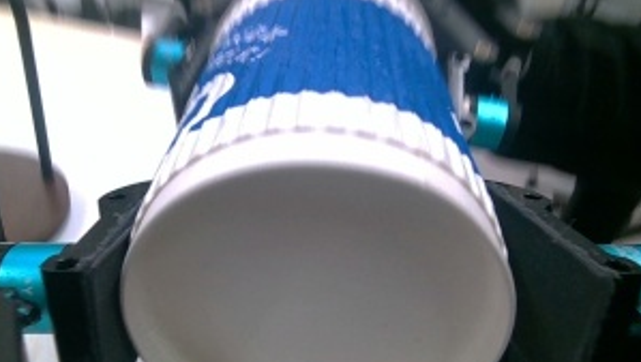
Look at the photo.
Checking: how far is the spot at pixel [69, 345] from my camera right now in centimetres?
roughly 6.6 cm
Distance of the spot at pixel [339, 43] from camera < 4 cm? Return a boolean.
false
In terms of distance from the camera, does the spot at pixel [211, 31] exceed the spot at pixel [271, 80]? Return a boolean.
true
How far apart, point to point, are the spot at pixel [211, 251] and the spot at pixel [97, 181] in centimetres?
roughly 28.3 cm
